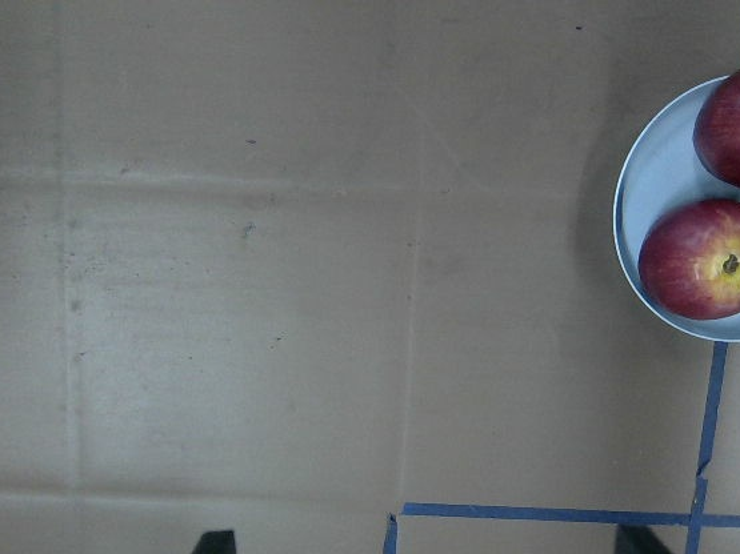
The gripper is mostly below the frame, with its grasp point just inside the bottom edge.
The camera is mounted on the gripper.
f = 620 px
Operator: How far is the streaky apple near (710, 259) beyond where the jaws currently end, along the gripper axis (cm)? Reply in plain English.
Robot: Approximately 22.9 centimeters.
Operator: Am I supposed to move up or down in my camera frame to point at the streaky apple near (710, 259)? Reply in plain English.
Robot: Move up in the image.
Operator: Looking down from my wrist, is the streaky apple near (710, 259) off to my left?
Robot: no
